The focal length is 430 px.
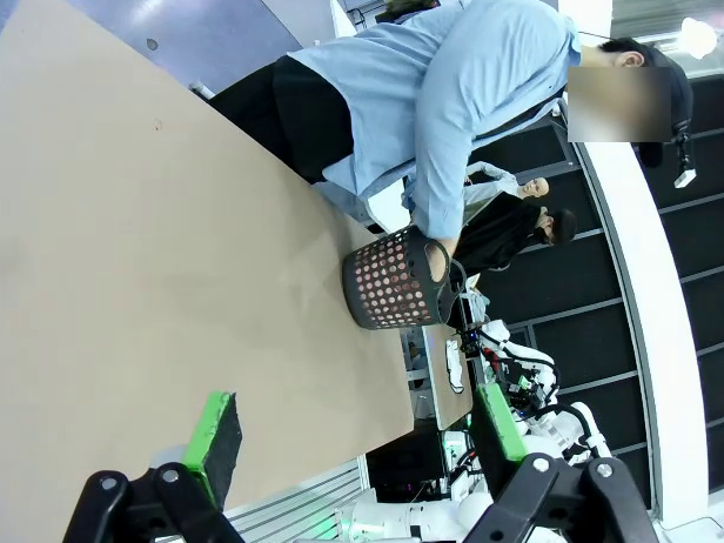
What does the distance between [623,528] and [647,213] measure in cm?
527.5

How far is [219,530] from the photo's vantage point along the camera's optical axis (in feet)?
0.260

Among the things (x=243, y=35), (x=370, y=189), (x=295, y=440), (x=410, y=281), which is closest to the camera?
(x=295, y=440)

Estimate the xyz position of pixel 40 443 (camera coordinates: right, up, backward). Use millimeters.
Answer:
(-271, -144, -264)

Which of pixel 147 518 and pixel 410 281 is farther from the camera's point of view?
pixel 410 281

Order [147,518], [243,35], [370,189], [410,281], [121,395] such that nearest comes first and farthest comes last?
[147,518]
[121,395]
[410,281]
[370,189]
[243,35]

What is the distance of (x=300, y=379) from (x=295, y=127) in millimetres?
500

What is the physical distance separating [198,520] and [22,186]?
380 mm

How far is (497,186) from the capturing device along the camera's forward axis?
326.9cm

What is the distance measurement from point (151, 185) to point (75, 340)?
22.2 cm

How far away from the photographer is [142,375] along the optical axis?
0.399 m

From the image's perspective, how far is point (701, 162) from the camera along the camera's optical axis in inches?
155.63

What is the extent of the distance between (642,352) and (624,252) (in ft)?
3.769

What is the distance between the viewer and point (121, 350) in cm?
38.1

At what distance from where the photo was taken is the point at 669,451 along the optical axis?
11.382 ft

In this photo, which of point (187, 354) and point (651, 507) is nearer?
point (187, 354)

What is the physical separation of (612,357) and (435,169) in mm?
4625

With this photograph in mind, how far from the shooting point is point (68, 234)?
1.143 ft

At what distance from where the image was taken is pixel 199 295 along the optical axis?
1.693 feet

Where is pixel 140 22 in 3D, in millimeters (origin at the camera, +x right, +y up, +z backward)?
(-1077, 1222, -1634)

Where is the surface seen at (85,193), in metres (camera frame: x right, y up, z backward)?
(-0.289, 0.083, -0.375)

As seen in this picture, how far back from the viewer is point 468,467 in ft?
7.144
